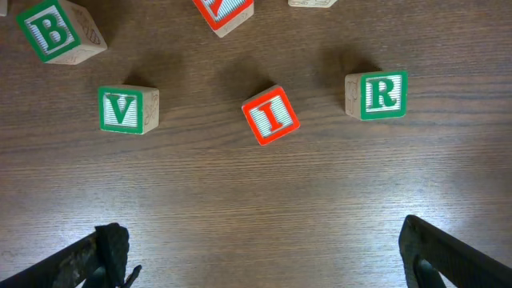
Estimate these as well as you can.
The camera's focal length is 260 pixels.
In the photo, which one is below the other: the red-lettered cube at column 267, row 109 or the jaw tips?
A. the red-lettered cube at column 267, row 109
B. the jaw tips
B. the jaw tips
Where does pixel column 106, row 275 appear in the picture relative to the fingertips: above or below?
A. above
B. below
B. below
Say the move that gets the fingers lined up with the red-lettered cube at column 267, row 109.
right: 0.8 centimetres; up: 1.8 centimetres
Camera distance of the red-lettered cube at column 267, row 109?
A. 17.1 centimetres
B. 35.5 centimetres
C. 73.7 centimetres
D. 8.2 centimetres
A. 17.1 centimetres
